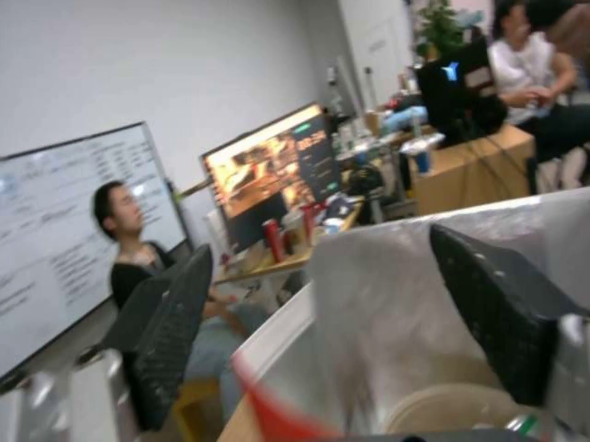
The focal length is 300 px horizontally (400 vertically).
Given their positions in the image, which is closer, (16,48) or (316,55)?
(16,48)

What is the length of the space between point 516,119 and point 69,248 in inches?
119.00

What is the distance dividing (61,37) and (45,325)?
62.14 inches

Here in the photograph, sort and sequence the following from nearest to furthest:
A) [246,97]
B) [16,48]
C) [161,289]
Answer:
[161,289] → [16,48] → [246,97]

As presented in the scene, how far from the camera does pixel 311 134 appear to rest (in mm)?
1474

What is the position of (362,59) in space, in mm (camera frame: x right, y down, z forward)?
(1142, -2130, 5056)

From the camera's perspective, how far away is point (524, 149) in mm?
1243

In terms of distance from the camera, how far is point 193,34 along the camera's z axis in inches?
127.94

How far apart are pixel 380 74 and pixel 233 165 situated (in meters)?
4.412

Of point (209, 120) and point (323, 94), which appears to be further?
point (323, 94)

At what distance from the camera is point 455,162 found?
4.545 ft

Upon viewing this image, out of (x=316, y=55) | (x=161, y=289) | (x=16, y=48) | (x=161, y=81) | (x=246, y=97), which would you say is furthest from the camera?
(x=316, y=55)

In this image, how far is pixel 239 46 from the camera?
3.846 metres

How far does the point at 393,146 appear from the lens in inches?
88.62

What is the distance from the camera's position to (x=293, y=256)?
4.325 ft

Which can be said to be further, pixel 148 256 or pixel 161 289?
pixel 148 256

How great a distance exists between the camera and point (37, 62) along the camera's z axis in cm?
205.1

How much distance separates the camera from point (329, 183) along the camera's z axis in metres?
1.486

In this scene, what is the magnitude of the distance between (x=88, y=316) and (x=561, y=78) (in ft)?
11.375

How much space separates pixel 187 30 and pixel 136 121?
108.7cm

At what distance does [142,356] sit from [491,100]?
178.2cm

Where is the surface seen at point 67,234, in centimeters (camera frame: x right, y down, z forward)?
(-151.8, 4.1, 195.8)

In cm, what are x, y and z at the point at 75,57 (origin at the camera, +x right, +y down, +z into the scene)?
(-169.2, -97.7, 225.4)
